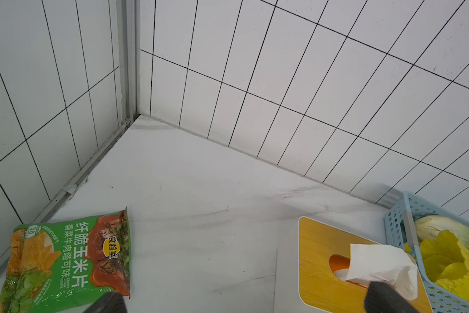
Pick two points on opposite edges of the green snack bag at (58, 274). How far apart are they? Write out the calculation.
Real size ≈ 11.0 cm
Opposite edges: (51, 223), (63, 309)
Size in pixels = √((63 - 51)² + (309 - 223)²) = 87 px
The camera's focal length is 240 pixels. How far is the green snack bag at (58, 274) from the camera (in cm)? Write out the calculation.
Depth = focal length · real size / size in pixels = 240 · 11.0 / 87 = 30.3 cm
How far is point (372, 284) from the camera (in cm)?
9.1
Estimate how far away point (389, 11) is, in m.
0.39
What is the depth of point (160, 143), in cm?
53.8
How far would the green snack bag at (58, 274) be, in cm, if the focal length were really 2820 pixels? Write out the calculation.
Depth = focal length · real size / size in pixels = 2820 · 11.0 / 87 = 356.6 cm
